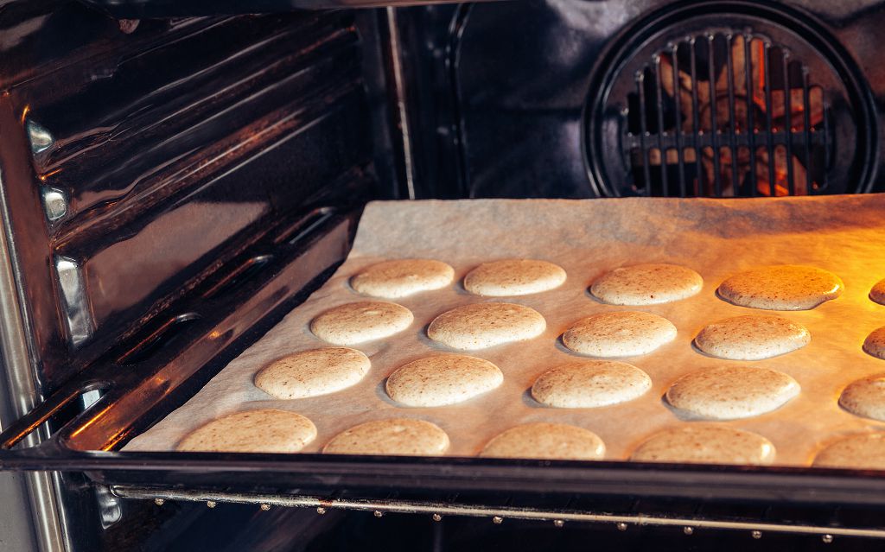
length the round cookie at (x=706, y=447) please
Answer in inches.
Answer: 1.7 inches.
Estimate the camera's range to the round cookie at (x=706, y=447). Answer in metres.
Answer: About 0.483 metres.
